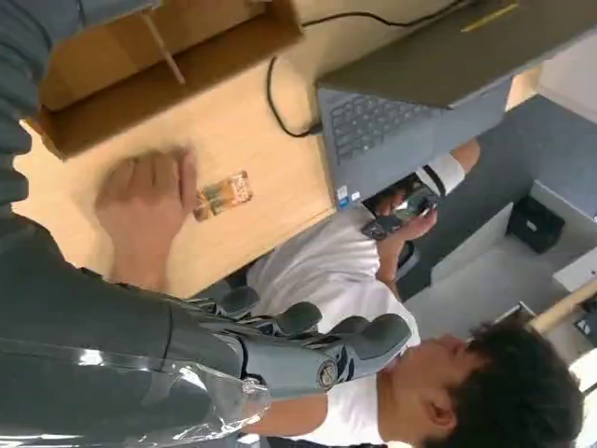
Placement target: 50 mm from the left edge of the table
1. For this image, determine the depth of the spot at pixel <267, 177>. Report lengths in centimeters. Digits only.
56.2
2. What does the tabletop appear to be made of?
The tabletop appears to be made of light-coloured wood.
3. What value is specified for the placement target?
50 mm
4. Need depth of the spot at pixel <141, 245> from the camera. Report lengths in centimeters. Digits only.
43.6
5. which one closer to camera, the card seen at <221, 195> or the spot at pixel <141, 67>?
spot at pixel <141, 67>
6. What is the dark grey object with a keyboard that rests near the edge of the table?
A laptop computer
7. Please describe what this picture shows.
A robotic hand is in the foreground beside a light wooden table holding a laptop, an open box and a small colourful card, while a dark-haired person in a white shirt sits with one fist on the table and a dark device in the other hand.
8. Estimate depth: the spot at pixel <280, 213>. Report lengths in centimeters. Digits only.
62.7
